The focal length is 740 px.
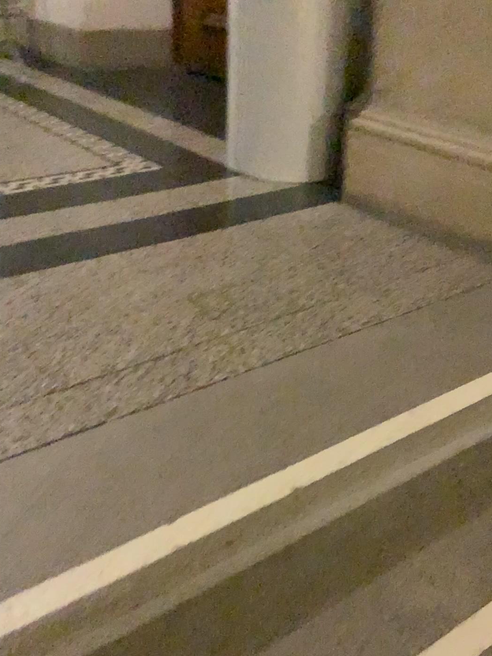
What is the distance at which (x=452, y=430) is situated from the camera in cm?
142

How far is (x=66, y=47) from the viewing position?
4.56 meters

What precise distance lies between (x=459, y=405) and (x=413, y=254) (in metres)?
0.75

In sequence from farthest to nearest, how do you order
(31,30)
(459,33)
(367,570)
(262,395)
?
1. (31,30)
2. (459,33)
3. (262,395)
4. (367,570)

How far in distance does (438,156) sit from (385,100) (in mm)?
270

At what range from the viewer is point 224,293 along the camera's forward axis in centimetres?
182

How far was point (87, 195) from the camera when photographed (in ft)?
8.10

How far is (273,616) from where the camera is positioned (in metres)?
1.15

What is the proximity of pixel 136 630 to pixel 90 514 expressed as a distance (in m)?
0.19

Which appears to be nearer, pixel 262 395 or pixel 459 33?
pixel 262 395

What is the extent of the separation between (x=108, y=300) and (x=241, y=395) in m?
0.51

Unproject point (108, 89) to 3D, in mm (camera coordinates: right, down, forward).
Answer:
(-721, -1247, 3984)

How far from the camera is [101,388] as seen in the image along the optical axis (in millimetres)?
1434

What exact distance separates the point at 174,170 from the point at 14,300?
1.15 m

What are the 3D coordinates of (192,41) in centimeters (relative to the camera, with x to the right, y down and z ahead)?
(-31, -166, 441)

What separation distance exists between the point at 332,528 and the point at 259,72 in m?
1.69

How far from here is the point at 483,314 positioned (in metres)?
1.75

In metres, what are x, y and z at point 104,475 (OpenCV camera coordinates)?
(-0.23, 0.24, 1.20)

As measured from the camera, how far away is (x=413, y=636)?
111 cm

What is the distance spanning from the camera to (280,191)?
8.44 ft

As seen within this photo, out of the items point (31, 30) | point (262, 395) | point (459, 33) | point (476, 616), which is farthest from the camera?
point (31, 30)

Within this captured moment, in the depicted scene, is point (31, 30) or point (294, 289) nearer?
point (294, 289)

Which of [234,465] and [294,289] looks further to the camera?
[294,289]
